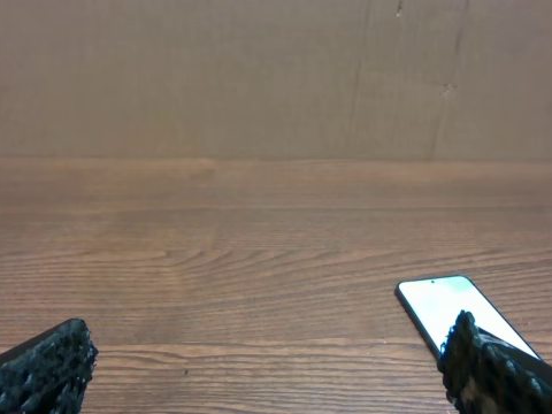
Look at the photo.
### How much distance separates the camera from the point at (x=181, y=143)? Don't use digits.
sixty-one centimetres

### How far off is the point at (x=545, y=114) from the point at (x=438, y=169)? Don't use digits.
twenty-one centimetres

### Can you measure the point at (x=24, y=375) to the point at (x=323, y=280)? Don't use digits.
thirty-one centimetres

